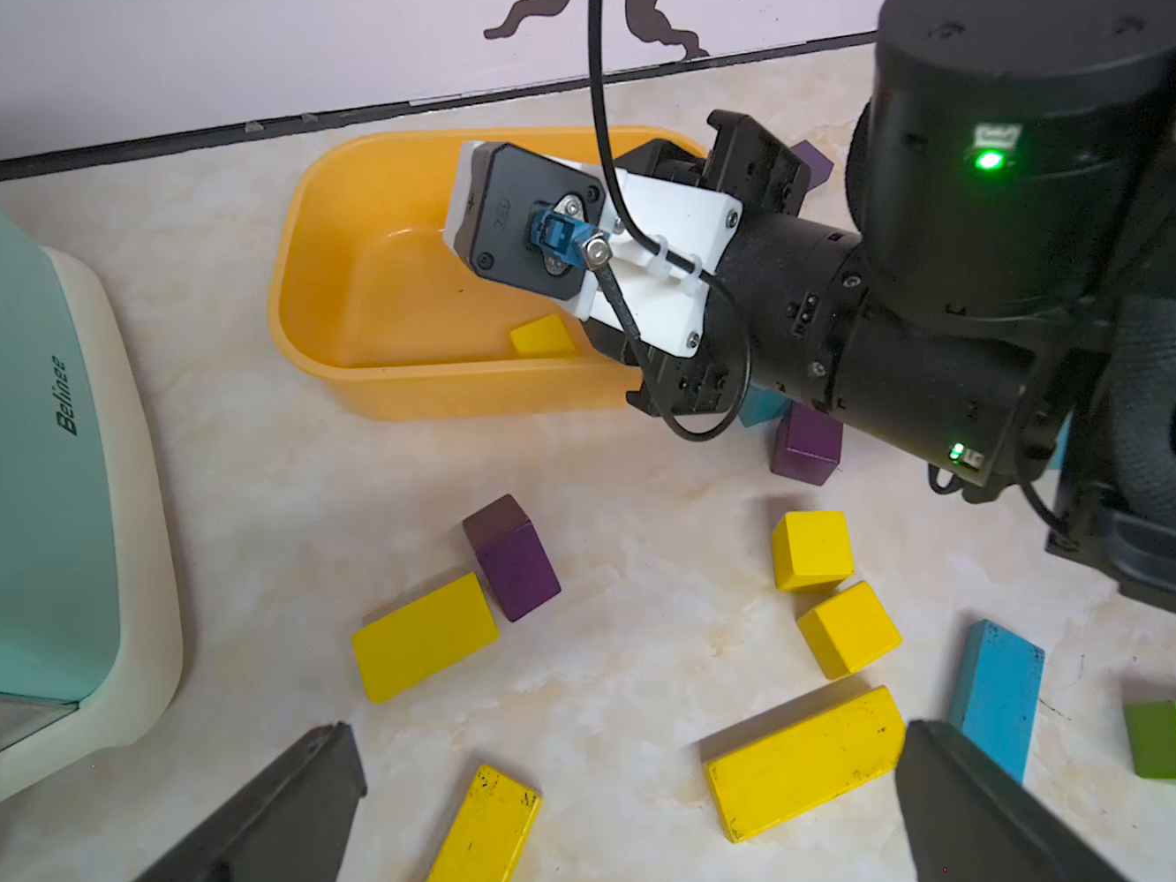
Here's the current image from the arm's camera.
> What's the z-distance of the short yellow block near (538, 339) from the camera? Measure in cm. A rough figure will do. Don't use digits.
thirty-two centimetres
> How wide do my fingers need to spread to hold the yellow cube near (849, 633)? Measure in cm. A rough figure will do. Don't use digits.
four centimetres
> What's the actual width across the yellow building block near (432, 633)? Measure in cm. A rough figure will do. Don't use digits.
three centimetres
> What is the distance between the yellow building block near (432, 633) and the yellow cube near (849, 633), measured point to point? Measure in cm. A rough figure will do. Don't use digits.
nineteen centimetres
